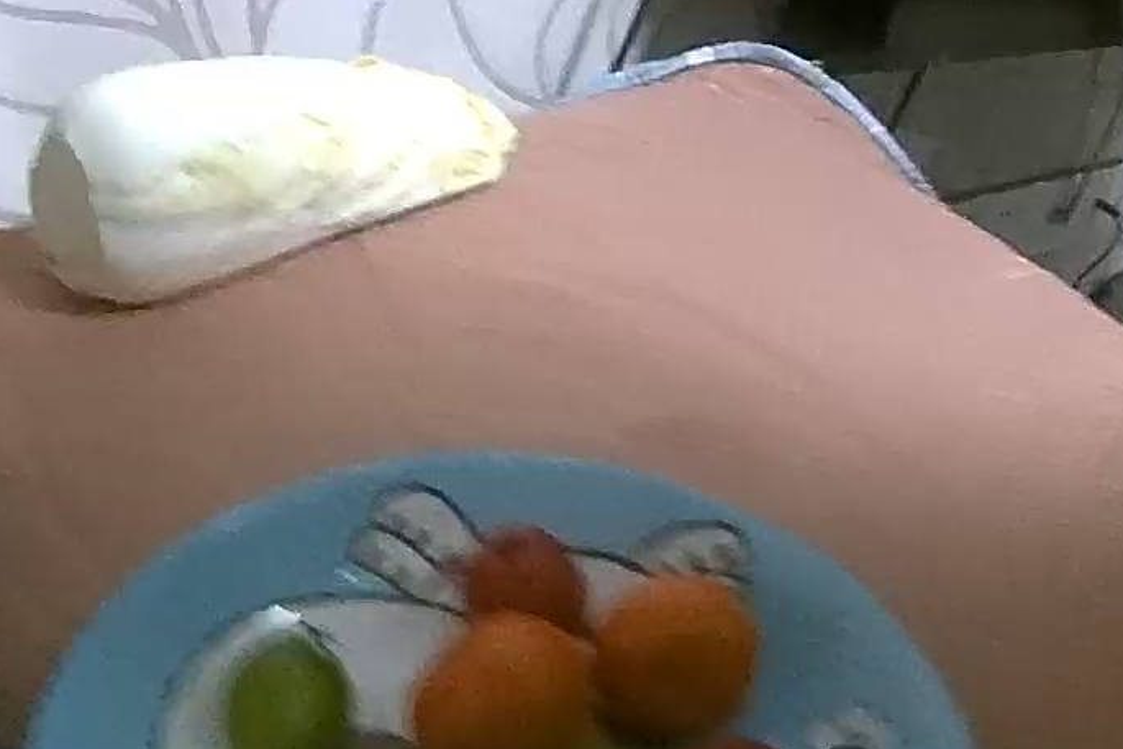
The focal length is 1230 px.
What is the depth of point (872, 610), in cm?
28.1
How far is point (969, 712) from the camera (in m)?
0.294
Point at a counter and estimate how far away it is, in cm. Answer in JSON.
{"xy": [905, 361], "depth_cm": 42.6}
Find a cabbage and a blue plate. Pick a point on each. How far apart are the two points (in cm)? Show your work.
Cabbage: at (266, 174), depth: about 42.6 cm
Blue plate: at (887, 658), depth: about 27.3 cm
Offset in the image plane: about 22.2 cm
Depth offset = 42.6 - 27.3 = 15.3 cm
Distance = sqrt(offset in the image plane^2 + depth offset^2) = sqrt(22.2^2 + 15.3^2) = 27.0 cm
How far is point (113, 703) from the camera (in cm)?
26.9
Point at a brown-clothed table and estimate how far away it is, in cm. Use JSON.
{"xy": [825, 361], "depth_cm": 42.2}
